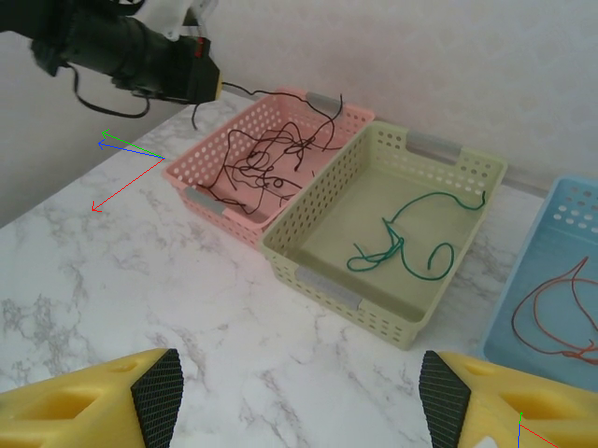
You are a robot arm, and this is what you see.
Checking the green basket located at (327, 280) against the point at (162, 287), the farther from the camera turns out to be the point at (162, 287).
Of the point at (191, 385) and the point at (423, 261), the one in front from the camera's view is the point at (191, 385).
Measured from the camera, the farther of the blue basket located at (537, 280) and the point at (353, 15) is the point at (353, 15).
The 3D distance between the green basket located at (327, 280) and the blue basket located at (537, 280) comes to 27.1 centimetres.
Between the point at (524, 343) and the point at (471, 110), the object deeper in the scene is the point at (471, 110).
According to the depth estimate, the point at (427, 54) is 54.4 centimetres from the camera.
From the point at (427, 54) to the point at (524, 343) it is 41.5 centimetres.
